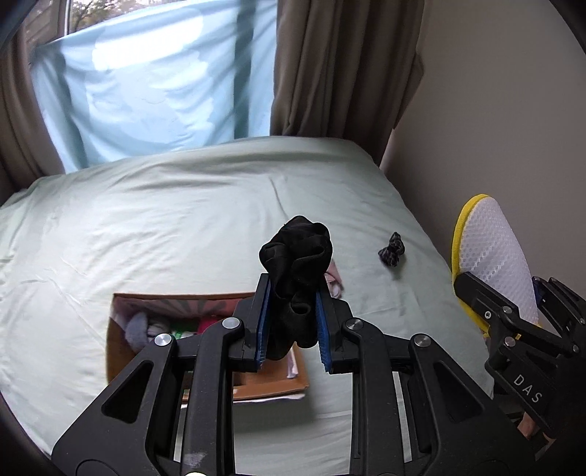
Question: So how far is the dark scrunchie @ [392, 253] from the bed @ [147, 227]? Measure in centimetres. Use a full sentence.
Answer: The direct distance between the dark scrunchie @ [392, 253] and the bed @ [147, 227] works out to 62.7 cm.

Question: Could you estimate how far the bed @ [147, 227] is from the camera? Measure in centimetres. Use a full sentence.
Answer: As far as I can tell, the bed @ [147, 227] is 51.1 cm from the camera.

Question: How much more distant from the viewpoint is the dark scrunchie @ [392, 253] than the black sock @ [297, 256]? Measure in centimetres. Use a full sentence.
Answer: Along the viewing axis, the dark scrunchie @ [392, 253] lies beyond the black sock @ [297, 256] by 38.4 cm.

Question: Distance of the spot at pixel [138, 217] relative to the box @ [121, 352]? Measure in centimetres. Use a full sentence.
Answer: Going straight from the box @ [121, 352] to the spot at pixel [138, 217] covers 38.6 cm.

